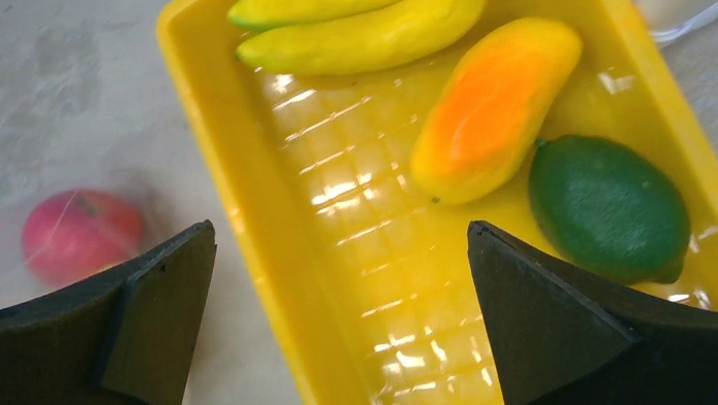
Which way would a fan aimed from the mango at x=485, y=119 at the red fruit at x=82, y=229 push the air, right or left as seen by the camera?
=> Left
For the mango at x=485, y=119 to have a larger x coordinate than the red fruit at x=82, y=229, which way must the x-axis increase across the image: left or right?
=> Right
